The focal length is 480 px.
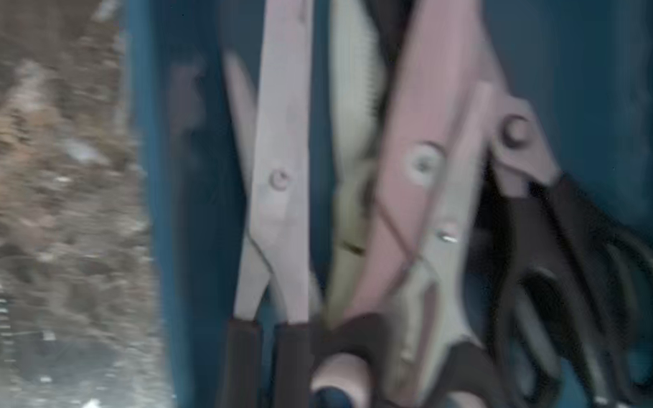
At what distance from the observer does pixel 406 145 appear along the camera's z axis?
147mm

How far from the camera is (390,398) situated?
139 millimetres

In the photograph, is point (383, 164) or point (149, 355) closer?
point (383, 164)

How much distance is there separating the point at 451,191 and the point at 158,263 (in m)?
0.086

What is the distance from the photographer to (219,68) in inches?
6.23

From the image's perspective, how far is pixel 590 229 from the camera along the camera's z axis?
162 millimetres

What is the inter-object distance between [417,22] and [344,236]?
0.061 m

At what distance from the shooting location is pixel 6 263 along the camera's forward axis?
0.524ft

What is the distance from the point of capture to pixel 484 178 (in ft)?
0.525

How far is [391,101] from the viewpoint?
0.154m

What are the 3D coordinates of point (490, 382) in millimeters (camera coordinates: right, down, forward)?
(48, 50, 146)

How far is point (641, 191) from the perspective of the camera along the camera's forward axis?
18.5 cm

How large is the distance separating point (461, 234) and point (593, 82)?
0.076m

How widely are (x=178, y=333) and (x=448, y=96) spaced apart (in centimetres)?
9.8

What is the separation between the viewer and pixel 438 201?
0.146 metres

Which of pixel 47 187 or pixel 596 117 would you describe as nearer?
pixel 47 187

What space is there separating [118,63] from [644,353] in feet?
0.654

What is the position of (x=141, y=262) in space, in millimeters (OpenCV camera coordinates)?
(-67, 20, 166)

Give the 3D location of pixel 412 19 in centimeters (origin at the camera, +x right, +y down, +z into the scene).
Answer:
(2.4, -5.0, 16.3)

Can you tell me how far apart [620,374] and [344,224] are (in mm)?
94
